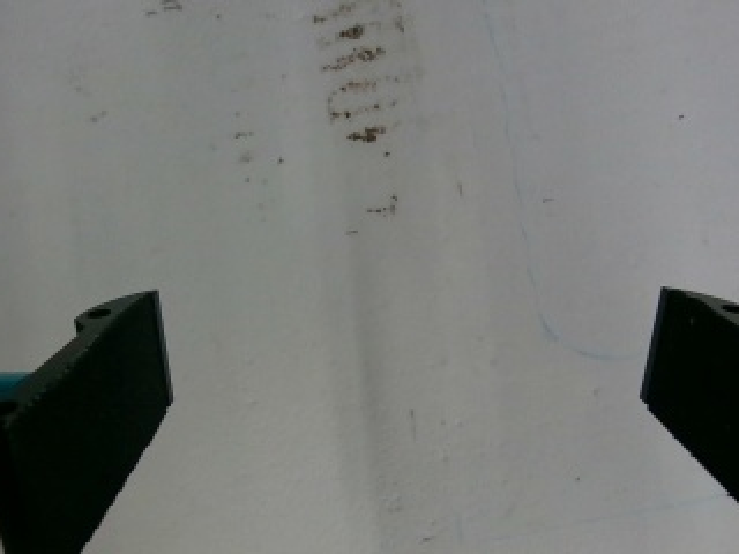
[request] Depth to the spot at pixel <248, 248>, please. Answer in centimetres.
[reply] About 22.1 centimetres
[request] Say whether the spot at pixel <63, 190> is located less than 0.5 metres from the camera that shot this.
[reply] Yep
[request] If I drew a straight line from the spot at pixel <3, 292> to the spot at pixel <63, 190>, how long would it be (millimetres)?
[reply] About 53 millimetres
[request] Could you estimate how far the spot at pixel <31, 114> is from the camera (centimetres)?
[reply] About 21.5 centimetres
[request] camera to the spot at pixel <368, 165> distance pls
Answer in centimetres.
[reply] About 22.2 centimetres
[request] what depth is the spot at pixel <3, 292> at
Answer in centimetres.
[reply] About 21.7 centimetres
